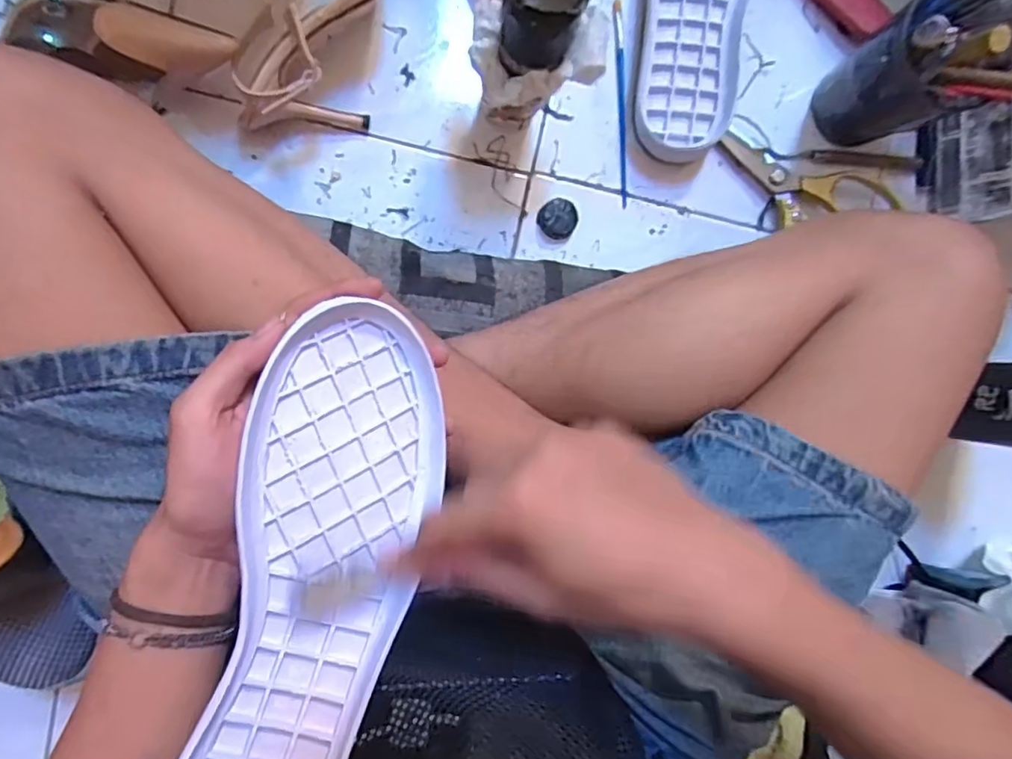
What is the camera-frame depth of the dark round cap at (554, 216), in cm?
47.8
